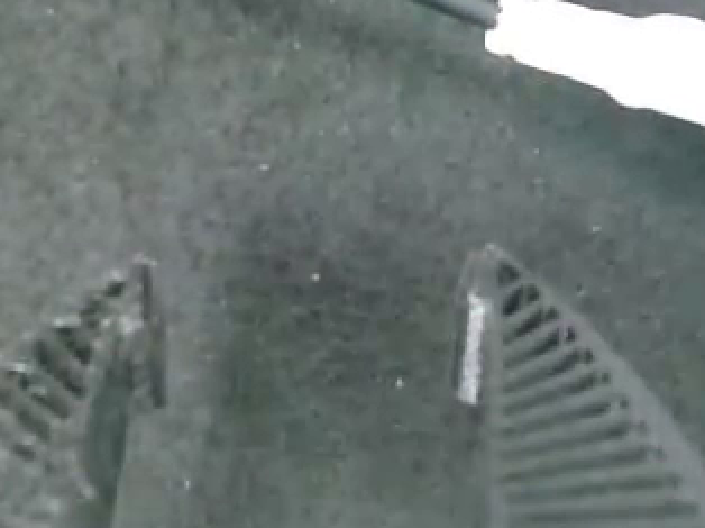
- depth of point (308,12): 13 cm.
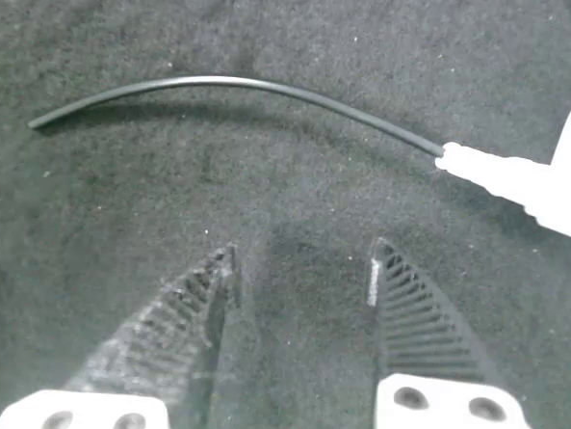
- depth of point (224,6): 13 cm.
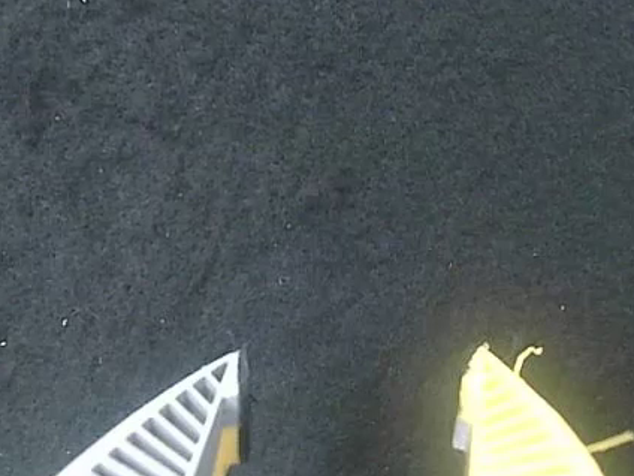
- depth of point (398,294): 21 cm.
